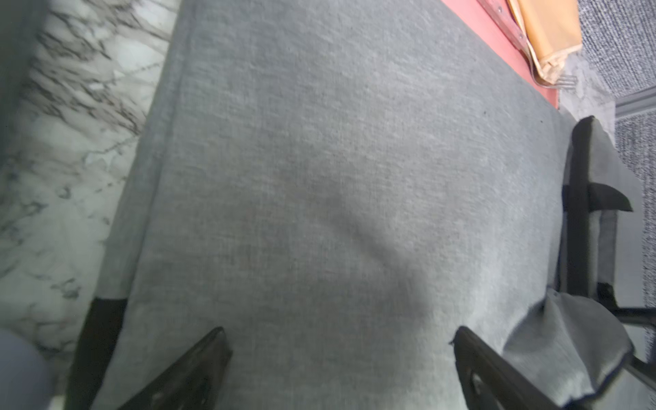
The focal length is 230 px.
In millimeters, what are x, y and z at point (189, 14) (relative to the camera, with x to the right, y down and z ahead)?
(-68, -86, 109)

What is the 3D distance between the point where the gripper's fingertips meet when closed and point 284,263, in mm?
39

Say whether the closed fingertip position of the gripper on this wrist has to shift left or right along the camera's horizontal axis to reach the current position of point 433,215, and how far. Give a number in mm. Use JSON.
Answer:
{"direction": "right", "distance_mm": 61}

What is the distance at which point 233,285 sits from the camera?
0.345 ft

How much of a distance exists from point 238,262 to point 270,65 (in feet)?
0.303

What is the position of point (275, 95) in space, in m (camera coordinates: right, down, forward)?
(-0.028, -0.052, 0.115)

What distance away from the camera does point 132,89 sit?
0.104 meters

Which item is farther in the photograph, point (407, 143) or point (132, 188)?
point (407, 143)

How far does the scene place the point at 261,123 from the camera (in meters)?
0.113

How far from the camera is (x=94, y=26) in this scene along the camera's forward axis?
0.099 meters

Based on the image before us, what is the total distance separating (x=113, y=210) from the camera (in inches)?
3.94

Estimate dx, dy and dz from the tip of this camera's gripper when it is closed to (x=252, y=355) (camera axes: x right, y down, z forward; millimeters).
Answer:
(-36, 13, 8)

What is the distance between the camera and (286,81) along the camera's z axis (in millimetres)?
117

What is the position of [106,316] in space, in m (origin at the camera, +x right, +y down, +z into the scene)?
(-0.087, 0.040, 0.088)

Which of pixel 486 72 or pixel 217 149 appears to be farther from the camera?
pixel 486 72

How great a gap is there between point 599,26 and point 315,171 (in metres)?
0.636

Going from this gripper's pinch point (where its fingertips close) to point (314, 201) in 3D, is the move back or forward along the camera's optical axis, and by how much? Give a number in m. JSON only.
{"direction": "forward", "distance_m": 0.024}

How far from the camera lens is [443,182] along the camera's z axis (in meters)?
0.145

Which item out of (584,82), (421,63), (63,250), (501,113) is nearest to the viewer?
(63,250)

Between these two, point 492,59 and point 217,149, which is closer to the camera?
point 217,149

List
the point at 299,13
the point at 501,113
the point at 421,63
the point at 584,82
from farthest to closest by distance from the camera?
the point at 584,82 → the point at 501,113 → the point at 421,63 → the point at 299,13

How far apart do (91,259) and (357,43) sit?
0.164 meters

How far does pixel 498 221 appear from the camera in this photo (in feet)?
0.531

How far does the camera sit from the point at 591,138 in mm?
294

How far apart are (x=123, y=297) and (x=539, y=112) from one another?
38.1 centimetres

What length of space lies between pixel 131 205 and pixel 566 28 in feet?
1.650

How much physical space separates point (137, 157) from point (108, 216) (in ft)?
0.088
